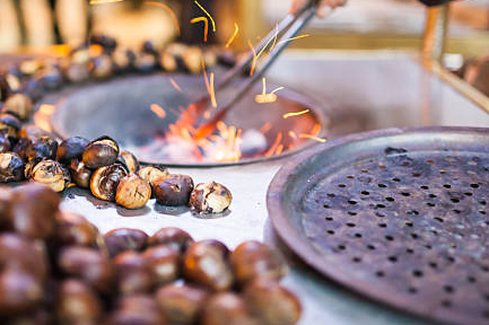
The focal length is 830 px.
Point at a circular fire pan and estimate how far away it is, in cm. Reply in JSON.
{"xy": [173, 97], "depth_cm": 84.4}
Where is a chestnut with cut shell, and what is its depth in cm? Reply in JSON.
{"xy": [49, 174], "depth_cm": 58.3}
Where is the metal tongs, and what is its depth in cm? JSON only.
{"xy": [241, 64], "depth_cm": 74.1}
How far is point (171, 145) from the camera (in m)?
0.779
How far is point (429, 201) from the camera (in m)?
0.560
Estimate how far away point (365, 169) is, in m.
0.602
